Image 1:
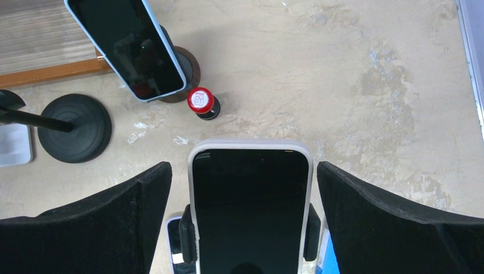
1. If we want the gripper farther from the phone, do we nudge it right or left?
right
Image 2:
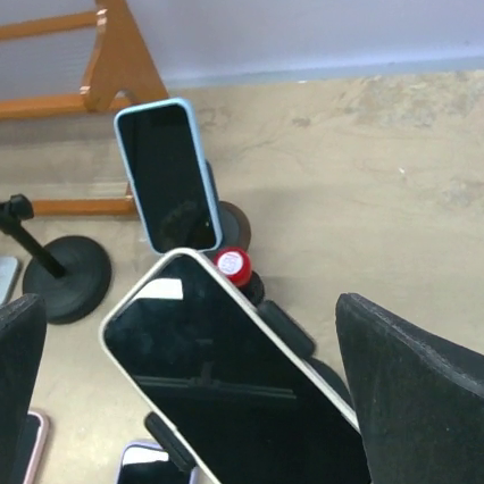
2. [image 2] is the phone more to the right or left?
left
